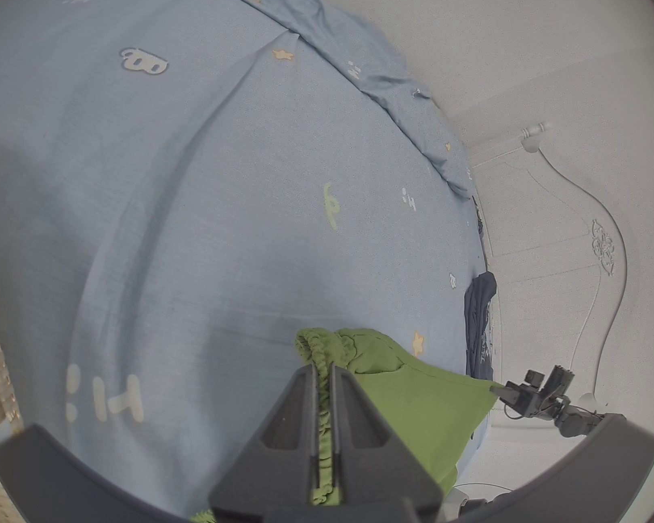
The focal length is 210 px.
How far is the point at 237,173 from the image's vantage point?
145 millimetres

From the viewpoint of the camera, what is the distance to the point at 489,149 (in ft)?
3.020

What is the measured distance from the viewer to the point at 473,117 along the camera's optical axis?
1.098 meters

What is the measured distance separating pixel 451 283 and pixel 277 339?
41.5cm

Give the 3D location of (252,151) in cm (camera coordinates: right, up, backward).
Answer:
(-6.3, 9.2, -15.7)

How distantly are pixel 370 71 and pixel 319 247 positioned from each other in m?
0.409

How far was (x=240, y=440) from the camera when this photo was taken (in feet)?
0.347

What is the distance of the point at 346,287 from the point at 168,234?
0.153m

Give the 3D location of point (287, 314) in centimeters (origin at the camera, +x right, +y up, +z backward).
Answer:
(-2.9, -3.9, -15.3)

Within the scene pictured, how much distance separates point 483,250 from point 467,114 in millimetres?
1110

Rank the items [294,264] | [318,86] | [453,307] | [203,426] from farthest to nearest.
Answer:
[453,307], [318,86], [294,264], [203,426]

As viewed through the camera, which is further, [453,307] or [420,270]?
[453,307]

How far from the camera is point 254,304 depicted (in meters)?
0.137

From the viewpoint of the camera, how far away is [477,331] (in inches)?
19.14

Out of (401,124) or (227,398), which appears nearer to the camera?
(227,398)

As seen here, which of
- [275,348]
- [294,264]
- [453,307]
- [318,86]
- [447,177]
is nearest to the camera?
[275,348]

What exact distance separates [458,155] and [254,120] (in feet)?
2.244

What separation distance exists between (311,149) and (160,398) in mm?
245

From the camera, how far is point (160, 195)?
104 mm

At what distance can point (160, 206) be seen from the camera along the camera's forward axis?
104 millimetres

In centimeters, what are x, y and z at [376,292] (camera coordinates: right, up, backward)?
(5.6, -3.5, -23.1)

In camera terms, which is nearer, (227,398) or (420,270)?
(227,398)

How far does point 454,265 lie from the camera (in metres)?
0.465
